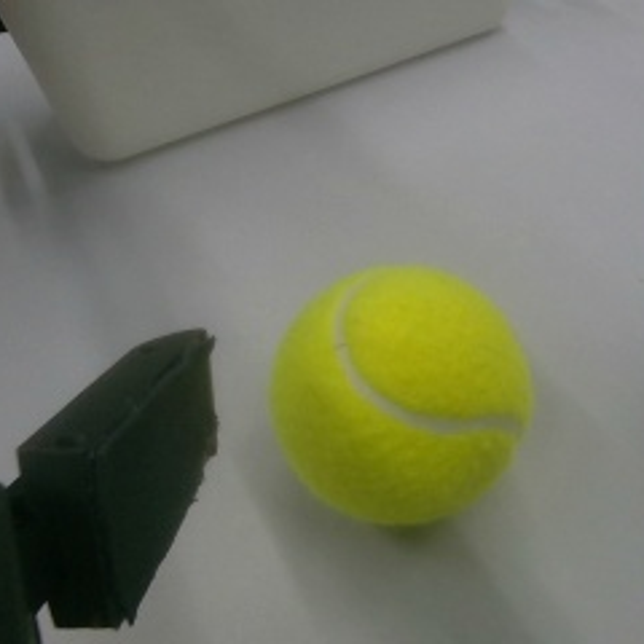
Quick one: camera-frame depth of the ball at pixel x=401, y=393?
12.3cm

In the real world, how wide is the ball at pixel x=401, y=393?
6.1cm

